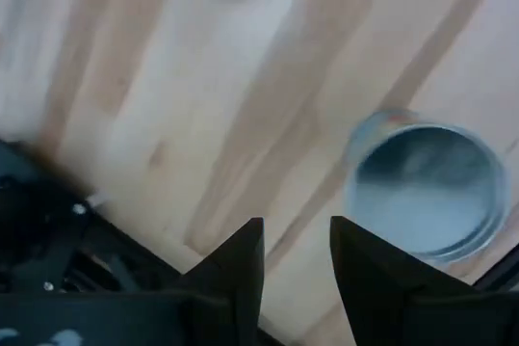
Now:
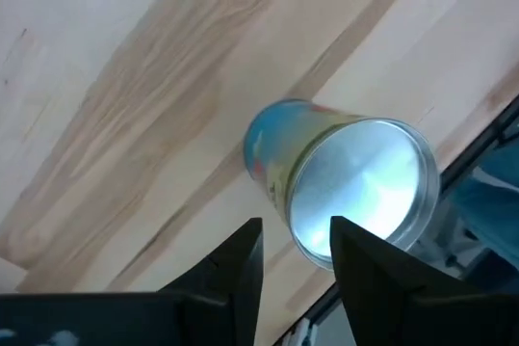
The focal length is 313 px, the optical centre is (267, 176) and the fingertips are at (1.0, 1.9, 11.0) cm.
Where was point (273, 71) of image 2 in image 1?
[359, 95]
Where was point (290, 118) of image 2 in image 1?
[370, 129]
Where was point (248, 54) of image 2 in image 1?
[335, 86]
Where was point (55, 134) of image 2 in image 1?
[212, 166]
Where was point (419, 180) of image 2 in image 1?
[487, 181]
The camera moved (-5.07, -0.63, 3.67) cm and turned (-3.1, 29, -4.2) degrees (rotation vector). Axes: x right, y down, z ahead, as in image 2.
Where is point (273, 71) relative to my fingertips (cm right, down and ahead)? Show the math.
Match in image 1: (359, 95)
Lens distortion: small
Without the rotation = (359, 95) rotated by (3.1, -29, 4.2) degrees = (204, 79)
Disparity in x = 204 - 273 = -69 px
Pixels from centre = 204 - 267 = -63 px
Depth = (focal length * move right - pixels from centre * move ahead) / disparity = (313 * (-5.07) - (-63) * 3.67) / (-69) = (-1586.91 - (-231.21)) / (-69) = -1355.7 / (-69) = 19.6 cm
Right of the camera = (x - centre x) * depth / focal length = (273 - 267) * 19.6 / 313 = 0.4 cm
Down from the camera = (y - centre y) * depth / focal length = (71 - 176) * 19.6 / 313 = -6.6 cm
From the fingertips = (right, down, depth) - fingertips = (0.4, -6.6, 19.6) - (1.0, 1.9, 11.0) = (-0.6, -8.5, 8.6) cm
Is that point where the fingertips would close? no
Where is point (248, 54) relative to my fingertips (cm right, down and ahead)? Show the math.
Match in image 1: (335, 86)
Lens distortion: small
Without the rotation = (335, 86) rotated by (3.1, -29, 4.2) degrees = (180, 65)
Disparity in x = 180 - 248 = -68 px
Pixels from centre = 180 - 267 = -87 px
Depth = (focal length * move right - pixels from centre * move ahead) / disparity = (313 * (-5.07) - (-87) * 3.67) / (-68) = (-1586.91 - (-319.29)) / (-68) = -1267.62 / (-68) = 18.6 cm
Right of the camera = (x - centre x) * depth / focal length = (248 - 267) * 18.6 / 313 = -1.1 cm
Down from the camera = (y - centre y) * depth / focal length = (54 - 176) * 18.6 / 313 = -7.2 cm
From the fingertips = (right, down, depth) - fingertips = (-1.1, -7.2, 18.6) - (1.0, 1.9, 11.0) = (-2.1, -9.1, 7.6) cm
Is that point where the fingertips would close? no
